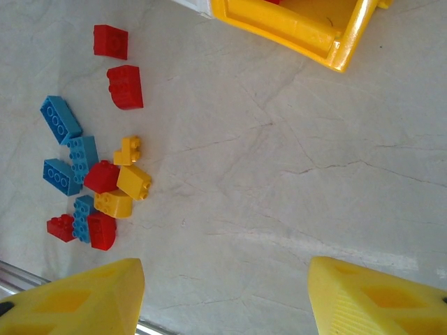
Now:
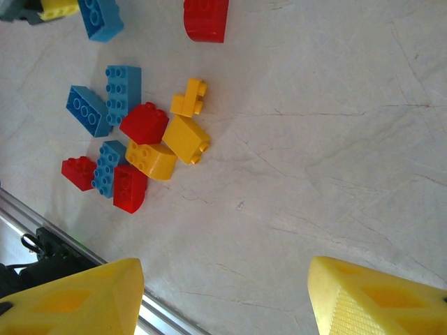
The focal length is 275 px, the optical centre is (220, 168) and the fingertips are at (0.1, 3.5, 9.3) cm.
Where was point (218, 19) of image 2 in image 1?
[135, 93]
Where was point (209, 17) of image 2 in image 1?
[129, 93]
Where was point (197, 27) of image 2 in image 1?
[123, 101]
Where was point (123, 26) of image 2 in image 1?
[72, 109]
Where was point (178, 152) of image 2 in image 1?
[129, 193]
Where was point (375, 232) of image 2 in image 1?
[271, 218]
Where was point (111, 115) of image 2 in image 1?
[77, 176]
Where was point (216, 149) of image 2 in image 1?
[157, 184]
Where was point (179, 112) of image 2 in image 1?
[121, 163]
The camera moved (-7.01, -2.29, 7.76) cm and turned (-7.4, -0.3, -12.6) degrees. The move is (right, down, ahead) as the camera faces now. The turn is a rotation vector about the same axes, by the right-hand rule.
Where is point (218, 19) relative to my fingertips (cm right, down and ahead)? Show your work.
Match in image 1: (135, 93)
Lens distortion: small
Corrected for the turn = (135, 93) rotated by (7.4, 0.3, 12.6) degrees = (156, 36)
Shift in x = 156 - 218 = -62 px
Pixels from centre = 156 - 220 = -64 px
Depth = (focal length · move right - pixels from centre · move ahead) / shift = (275 · (-7.01) - (-64) · 7.76) / (-62) = (-1927.75 - (-496.64)) / (-62) = -1431.11 / (-62) = 23.1 cm
Right of the camera = (x - centre x) · depth / focal length = (218 - 220) · 23.1 / 275 = -0.2 cm
Down from the camera = (y - centre y) · depth / focal length = (19 - 168) · 23.1 / 275 = -12.5 cm
From the fingertips = (right, down, depth) - fingertips = (-0.2, -12.5, 23.1) - (0.1, 3.5, 9.3) = (-0.3, -16.0, 13.8) cm
Between the fingers? no
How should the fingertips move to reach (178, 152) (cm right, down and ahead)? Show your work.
Match in image 1: (129, 193)
Lens distortion: small
Corrected for the turn = (129, 193) rotated by (7.4, 0.3, 12.6) degrees = (131, 137)
Shift in x = 131 - 178 = -47 px
Pixels from centre = 131 - 220 = -89 px
Depth = (focal length · move right - pixels from centre · move ahead) / shift = (275 · (-7.01) - (-89) · 7.76) / (-47) = (-1927.75 - (-690.64)) / (-47) = -1237.11 / (-47) = 26.3 cm
Right of the camera = (x - centre x) · depth / focal length = (178 - 220) · 26.3 / 275 = -4.0 cm
Down from the camera = (y - centre y) · depth / focal length = (152 - 168) · 26.3 / 275 = -1.5 cm
From the fingertips = (right, down, depth) - fingertips = (-4.0, -1.5, 26.3) - (0.1, 3.5, 9.3) = (-4.1, -5.0, 17.0) cm
Between the fingers? no
